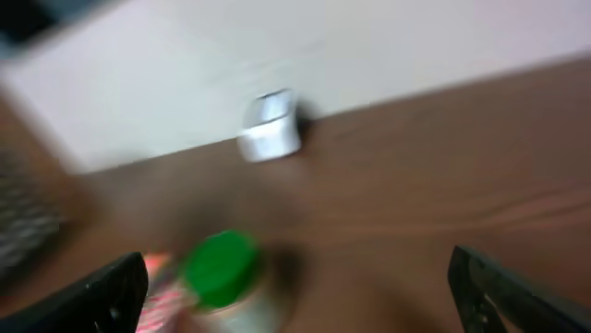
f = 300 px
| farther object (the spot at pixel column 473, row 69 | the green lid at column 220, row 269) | spot at pixel column 473, row 69 |
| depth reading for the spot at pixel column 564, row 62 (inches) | 17.8 |
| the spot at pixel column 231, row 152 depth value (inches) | 25.4 |
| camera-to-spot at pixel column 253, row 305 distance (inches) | 9.5 |
